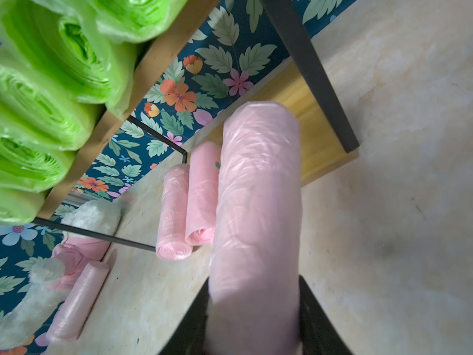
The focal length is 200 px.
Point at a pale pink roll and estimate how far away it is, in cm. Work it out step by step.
Pixel: (205, 157)
Opposite edges: (199, 244), (206, 141)
Apparent size = √((206 − 199)² + (244 − 141)²) = 103 px
True size ≈ 13.5 cm
Depth = focal length × true size ÷ apparent size = 200 × 13.5 ÷ 103 = 26.2 cm
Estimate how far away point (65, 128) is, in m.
0.128
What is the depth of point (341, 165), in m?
0.199
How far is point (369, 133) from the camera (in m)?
0.196
